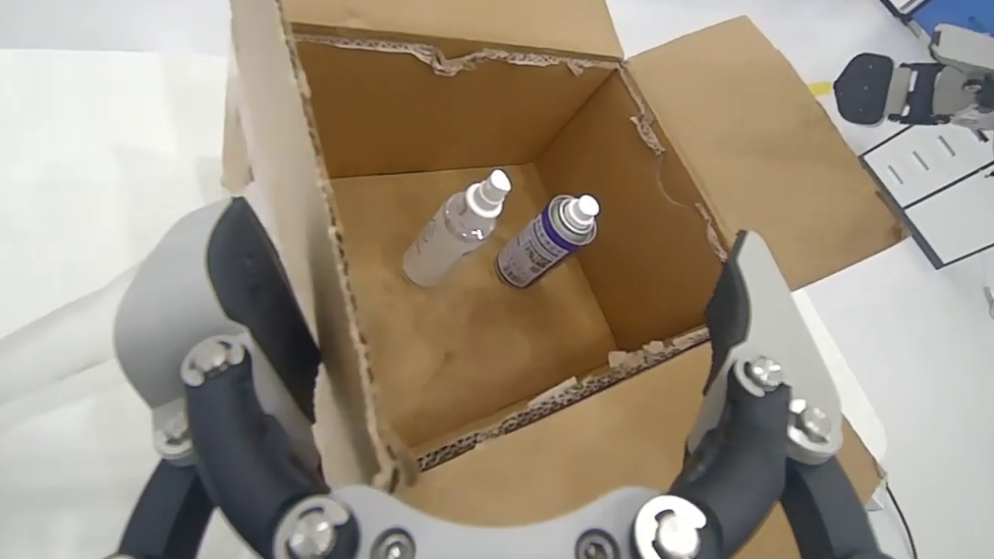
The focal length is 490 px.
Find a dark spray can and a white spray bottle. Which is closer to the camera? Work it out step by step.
Dark spray can: at (545, 240), depth ≈ 37.6 cm
White spray bottle: at (456, 228), depth ≈ 32.2 cm
Depths: 32.2 < 37.6
Closer: white spray bottle
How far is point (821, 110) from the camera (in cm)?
38.2
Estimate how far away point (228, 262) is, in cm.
9.4
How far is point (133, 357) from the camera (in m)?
0.08
